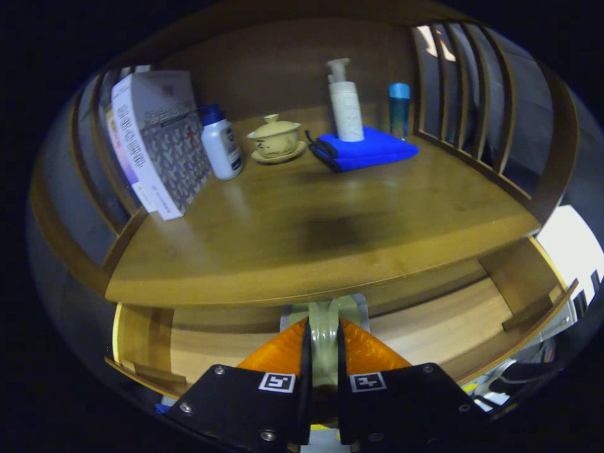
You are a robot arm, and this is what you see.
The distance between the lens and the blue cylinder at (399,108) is twenty-six centimetres.
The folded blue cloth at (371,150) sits twenty-five centimetres from the camera.
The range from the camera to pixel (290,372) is seven centimetres.
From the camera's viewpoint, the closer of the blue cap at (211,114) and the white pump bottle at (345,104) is the blue cap.
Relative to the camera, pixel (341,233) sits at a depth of sixteen centimetres.
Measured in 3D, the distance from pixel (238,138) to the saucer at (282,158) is fifteen centimetres.
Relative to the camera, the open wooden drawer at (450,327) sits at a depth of fifteen centimetres.
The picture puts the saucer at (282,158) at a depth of twenty-eight centimetres.
